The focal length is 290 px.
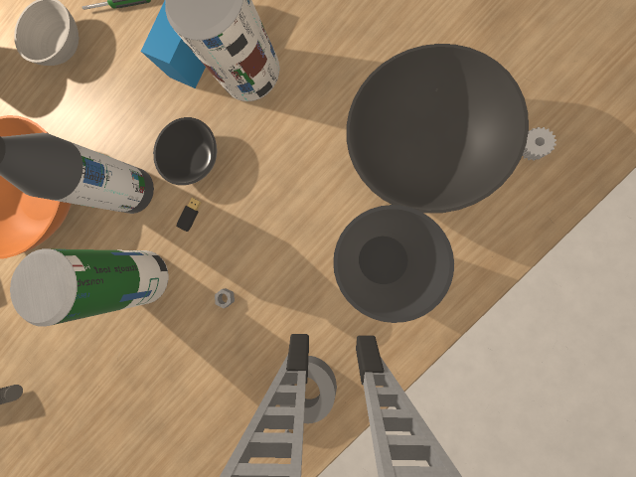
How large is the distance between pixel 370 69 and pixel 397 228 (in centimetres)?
19.8

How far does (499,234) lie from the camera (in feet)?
0.974

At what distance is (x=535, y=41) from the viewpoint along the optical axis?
301mm

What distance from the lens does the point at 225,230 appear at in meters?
0.348

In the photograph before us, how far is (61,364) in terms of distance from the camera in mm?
376

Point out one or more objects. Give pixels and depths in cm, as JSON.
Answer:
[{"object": "can", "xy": [84, 283], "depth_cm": 24.8}, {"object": "cup", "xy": [394, 263], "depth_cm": 30.9}, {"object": "gear", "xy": [539, 143], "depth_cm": 29.2}, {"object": "nut", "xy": [220, 300], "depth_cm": 33.8}, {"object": "bowl", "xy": [437, 128], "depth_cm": 30.9}, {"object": "USB stick", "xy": [188, 215], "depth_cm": 34.7}]

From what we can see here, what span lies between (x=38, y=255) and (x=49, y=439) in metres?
0.300

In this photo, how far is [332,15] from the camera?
0.340 metres

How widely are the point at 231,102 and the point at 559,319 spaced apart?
3.438 ft

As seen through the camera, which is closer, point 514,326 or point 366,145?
point 366,145

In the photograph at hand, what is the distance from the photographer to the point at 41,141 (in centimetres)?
25.1

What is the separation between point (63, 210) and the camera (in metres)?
0.344

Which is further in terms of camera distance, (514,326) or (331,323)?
(514,326)

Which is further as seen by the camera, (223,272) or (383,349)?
(223,272)

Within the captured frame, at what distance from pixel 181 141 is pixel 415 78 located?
0.280 metres

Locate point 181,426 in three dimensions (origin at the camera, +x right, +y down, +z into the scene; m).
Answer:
(-0.163, 0.225, 0.343)

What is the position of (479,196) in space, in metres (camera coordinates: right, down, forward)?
(0.142, -0.037, 0.253)

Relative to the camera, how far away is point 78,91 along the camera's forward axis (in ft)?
1.296
